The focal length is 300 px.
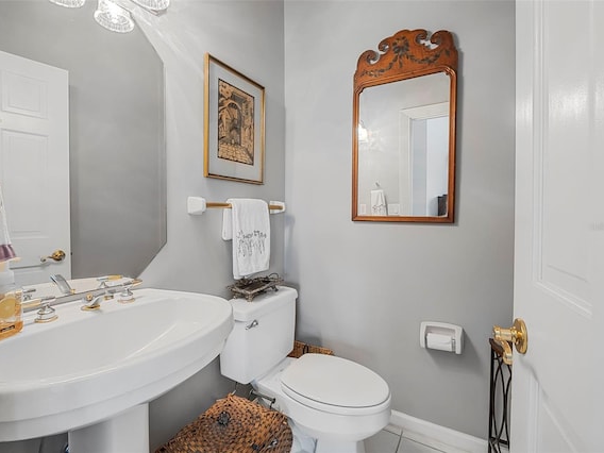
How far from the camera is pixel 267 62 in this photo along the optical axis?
1.84 m

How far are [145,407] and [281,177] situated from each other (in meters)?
1.50

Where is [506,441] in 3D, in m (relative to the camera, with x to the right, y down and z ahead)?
(0.95, 1.00, 1.45)

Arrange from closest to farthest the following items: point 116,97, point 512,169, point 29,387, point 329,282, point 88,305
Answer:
point 29,387, point 88,305, point 116,97, point 512,169, point 329,282

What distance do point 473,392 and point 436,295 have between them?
0.50m

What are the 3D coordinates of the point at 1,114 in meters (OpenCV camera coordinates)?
(-0.81, -0.30, 0.77)

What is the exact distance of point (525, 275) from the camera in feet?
2.16

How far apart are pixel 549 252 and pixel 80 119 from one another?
1.30m

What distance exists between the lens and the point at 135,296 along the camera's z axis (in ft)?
3.40

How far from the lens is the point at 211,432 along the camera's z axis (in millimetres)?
1116

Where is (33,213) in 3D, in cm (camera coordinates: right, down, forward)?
(-79, -4, 84)

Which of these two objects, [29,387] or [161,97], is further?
[161,97]

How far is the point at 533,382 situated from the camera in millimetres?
618

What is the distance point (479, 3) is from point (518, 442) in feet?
5.88

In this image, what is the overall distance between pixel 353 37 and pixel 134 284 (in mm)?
1766

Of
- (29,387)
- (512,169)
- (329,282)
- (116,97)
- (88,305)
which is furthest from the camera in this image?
(329,282)

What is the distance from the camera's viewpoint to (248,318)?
134 cm

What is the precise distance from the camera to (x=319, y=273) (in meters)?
1.94

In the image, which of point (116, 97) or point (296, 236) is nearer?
point (116, 97)

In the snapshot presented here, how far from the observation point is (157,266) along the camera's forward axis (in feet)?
3.94

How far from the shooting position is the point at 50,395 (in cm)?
46

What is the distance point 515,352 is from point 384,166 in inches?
46.6

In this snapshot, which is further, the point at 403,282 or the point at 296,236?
the point at 296,236
